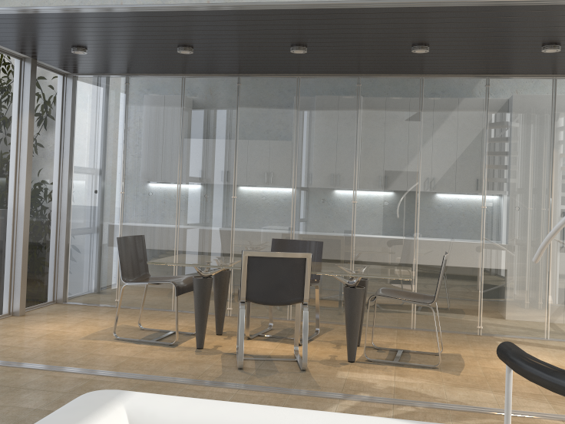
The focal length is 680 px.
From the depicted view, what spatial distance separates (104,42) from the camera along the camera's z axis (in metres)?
6.14

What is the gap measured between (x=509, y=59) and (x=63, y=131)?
497 cm

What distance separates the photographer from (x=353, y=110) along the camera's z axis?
7.32 m

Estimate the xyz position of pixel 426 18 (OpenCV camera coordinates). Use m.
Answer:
(1.06, -1.42, 4.98)

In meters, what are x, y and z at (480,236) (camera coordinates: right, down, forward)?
(2.04, 0.25, 7.11)

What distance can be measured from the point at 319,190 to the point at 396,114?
1.16 m

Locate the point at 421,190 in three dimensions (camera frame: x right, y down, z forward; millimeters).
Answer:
(1477, -234, 7262)

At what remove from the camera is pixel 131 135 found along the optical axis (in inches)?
306

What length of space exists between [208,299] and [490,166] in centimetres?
327

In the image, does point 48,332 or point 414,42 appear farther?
point 48,332

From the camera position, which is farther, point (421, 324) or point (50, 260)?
point (50, 260)

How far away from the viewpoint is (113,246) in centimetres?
783

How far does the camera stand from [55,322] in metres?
6.80

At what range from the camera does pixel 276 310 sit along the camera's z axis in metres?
7.54

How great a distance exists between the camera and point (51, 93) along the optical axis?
25.1ft

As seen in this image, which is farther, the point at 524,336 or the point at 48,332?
the point at 524,336

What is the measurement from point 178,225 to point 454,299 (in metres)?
3.12

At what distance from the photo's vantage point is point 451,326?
23.6 ft

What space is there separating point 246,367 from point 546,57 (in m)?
3.80

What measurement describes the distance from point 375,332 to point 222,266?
81.5 inches

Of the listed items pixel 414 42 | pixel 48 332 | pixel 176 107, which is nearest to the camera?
pixel 414 42

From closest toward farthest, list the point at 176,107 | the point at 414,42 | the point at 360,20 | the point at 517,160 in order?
1. the point at 360,20
2. the point at 414,42
3. the point at 517,160
4. the point at 176,107

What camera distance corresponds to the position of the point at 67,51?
658 centimetres
